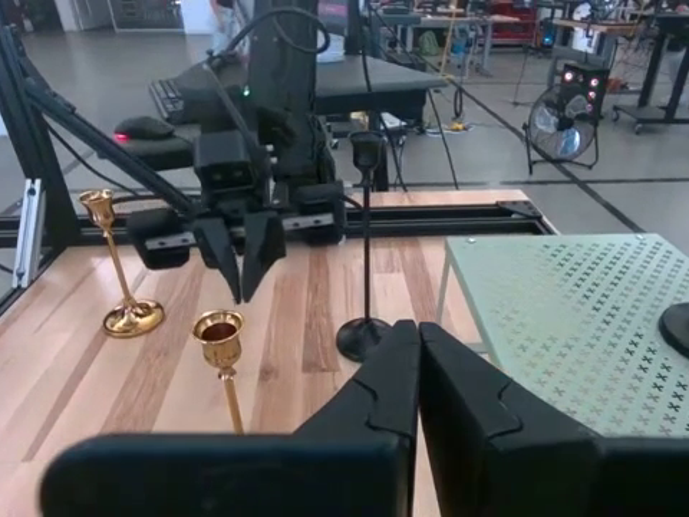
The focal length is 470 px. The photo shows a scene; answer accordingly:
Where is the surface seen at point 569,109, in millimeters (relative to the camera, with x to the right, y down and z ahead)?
(1603, -1059, 3216)

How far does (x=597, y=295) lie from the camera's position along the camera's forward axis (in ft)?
1.167

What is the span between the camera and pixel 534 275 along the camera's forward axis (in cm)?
38.1

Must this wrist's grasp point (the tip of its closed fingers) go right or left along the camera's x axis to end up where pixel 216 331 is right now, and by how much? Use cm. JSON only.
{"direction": "left", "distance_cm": 10.0}

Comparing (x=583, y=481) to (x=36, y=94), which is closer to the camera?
(x=583, y=481)

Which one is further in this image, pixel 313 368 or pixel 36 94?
pixel 36 94

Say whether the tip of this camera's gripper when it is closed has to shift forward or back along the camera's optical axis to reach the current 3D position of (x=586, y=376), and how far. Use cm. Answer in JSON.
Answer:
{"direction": "forward", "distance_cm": 17.4}

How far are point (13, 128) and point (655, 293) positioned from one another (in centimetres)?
75.6

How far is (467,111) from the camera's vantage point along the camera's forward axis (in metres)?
4.421

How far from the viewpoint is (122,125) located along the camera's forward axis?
934 millimetres

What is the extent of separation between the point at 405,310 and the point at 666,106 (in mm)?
4578

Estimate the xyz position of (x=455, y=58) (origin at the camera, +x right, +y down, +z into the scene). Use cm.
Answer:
(120.8, -216.5, 496.7)

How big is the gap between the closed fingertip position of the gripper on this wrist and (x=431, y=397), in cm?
2.6

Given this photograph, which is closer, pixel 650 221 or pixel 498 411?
pixel 498 411

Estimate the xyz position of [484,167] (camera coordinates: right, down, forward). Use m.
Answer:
(1.000, -0.649, 3.265)

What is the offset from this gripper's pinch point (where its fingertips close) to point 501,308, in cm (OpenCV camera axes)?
(10.1, 1.8, 23.5)

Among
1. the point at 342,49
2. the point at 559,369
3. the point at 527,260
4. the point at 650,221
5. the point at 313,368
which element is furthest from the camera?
the point at 650,221

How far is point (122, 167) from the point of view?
2.169ft

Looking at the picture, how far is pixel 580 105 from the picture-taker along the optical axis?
3266mm

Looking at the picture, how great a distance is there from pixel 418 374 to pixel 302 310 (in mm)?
498

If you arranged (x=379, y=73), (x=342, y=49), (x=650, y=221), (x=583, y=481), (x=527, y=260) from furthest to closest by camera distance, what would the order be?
(x=650, y=221) > (x=342, y=49) > (x=379, y=73) > (x=527, y=260) > (x=583, y=481)

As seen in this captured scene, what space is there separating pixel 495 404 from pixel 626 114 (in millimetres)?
4757

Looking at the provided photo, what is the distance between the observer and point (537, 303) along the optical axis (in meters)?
0.346

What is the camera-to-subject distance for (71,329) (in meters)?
0.552

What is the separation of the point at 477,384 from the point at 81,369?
20.57 inches

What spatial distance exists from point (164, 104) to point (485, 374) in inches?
45.99

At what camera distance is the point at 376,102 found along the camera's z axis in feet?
3.513
